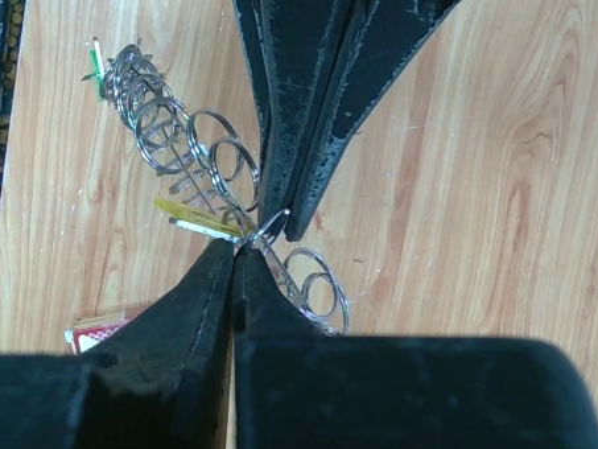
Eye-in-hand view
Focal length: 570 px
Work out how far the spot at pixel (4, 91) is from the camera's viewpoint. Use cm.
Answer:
32.6 cm from the camera.
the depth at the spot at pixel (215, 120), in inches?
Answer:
I'd say 14.3 in.
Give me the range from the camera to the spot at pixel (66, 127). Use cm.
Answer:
Depth: 33.9 cm.
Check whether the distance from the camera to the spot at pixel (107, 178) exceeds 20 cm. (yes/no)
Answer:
Yes
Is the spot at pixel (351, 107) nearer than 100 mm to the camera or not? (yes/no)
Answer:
No
